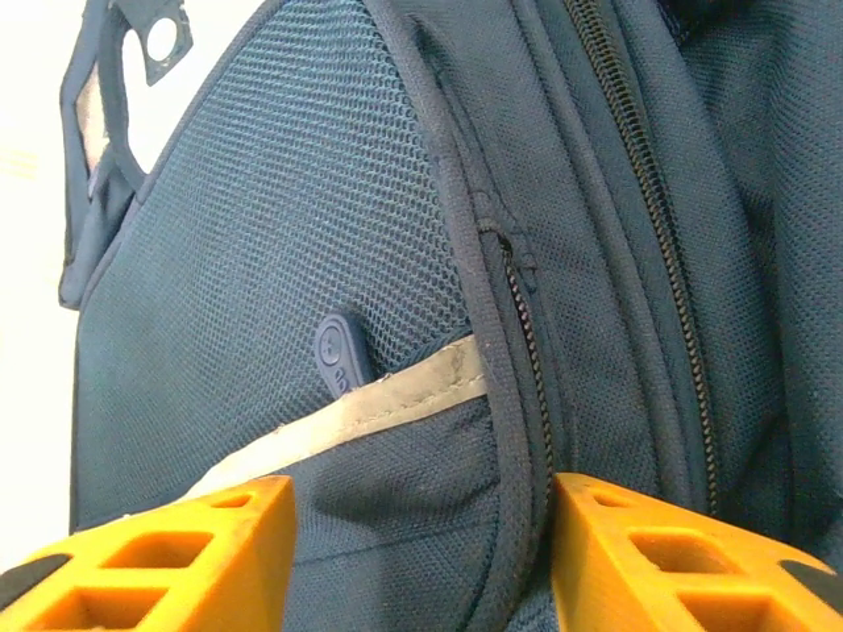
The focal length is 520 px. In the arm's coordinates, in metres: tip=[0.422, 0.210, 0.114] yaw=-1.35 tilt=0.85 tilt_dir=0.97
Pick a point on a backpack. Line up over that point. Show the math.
Backpack: pixel (589, 190)
Spot straight below the gripper: (429, 510)
Offset right in the image: about 0.028 m
Offset up in the image: about 0.057 m
Image right, in the arm's axes = (cos(yaw), sin(yaw)) = (cos(-1.35), sin(-1.35)) = (0.219, -0.976)
Image up, in the arm's axes = (-sin(yaw), cos(yaw)) = (0.976, 0.219)
Move = offset right * image right + offset up * image up = 0.028 * (0.219, -0.976) + 0.057 * (0.976, 0.219) = (0.062, -0.015) m
Goal = tip + move = (0.422, 0.210) + (0.062, -0.015) = (0.484, 0.195) m
Distance to move = sqrt(0.062^2 + (-0.015)^2) = 0.064 m
Lined up before the move (within 0.02 m)? 0.064 >= 0.02, so no
